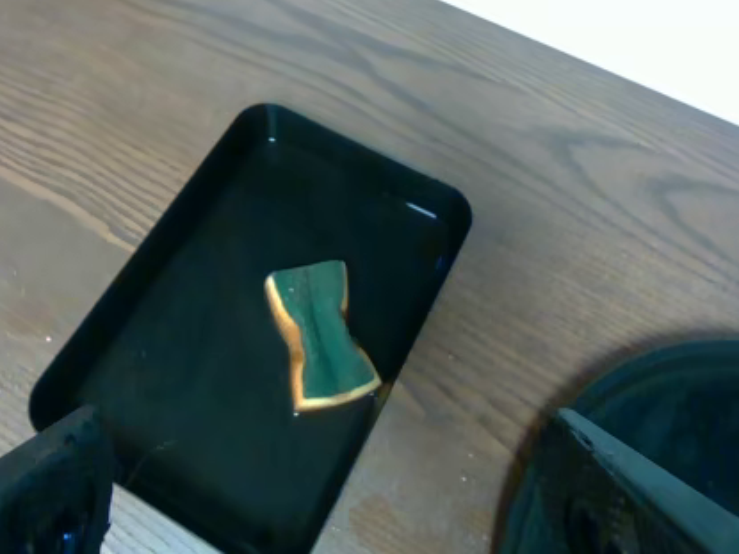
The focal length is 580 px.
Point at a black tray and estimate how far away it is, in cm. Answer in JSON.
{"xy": [294, 198], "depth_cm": 44.6}
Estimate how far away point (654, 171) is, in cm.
46.9
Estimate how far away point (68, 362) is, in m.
0.360
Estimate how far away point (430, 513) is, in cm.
35.6
